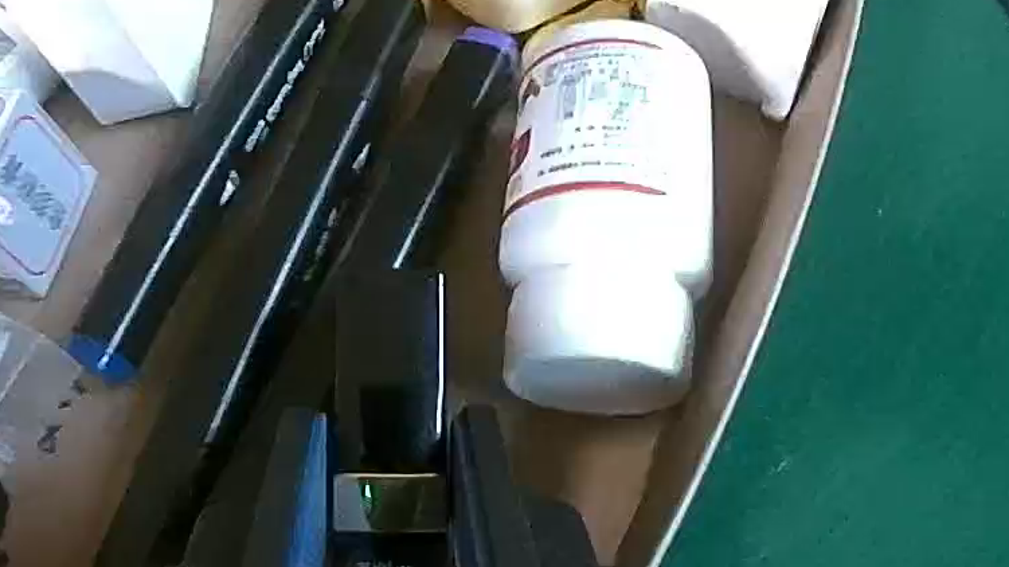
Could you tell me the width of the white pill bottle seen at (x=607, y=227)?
That'd be about 0.031 m.

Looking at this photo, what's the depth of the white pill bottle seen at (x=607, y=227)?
It's roughly 0.113 m from the lens.

